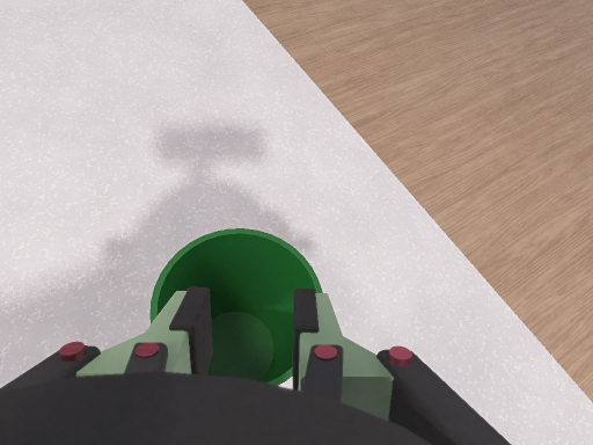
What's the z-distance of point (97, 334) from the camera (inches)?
Depth: 10.3 in.
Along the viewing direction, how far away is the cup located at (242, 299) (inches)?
It's roughly 10.4 in from the lens.
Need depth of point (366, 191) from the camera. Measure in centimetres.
Looks like 35.0 cm.
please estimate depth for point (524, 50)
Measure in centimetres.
I'd say 187.1 cm.
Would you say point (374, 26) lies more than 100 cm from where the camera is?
yes
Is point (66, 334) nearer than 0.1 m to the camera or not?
no
